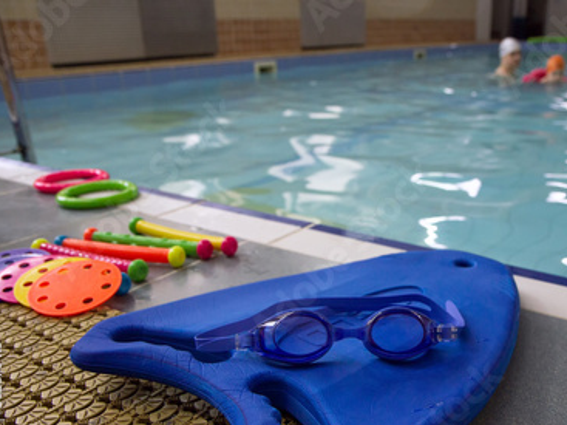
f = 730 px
Question: Before I go further, how long is the swimming goggles?
Answer: around 0.238 m

Question: Can u tell how long the pink diving ring is
Answer: around 0.128 m

Question: What's the physical length of the colorful diving stick at (x=152, y=241)?
Answer: around 0.166 m

Question: Would you say the blue goggle lens at (x=300, y=336) or the colorful diving stick at (x=152, y=241) is farther from the camera?
Answer: the colorful diving stick

Question: Which is the far one, the pink diving ring or the pool toy at (x=336, y=384)?
Answer: the pink diving ring

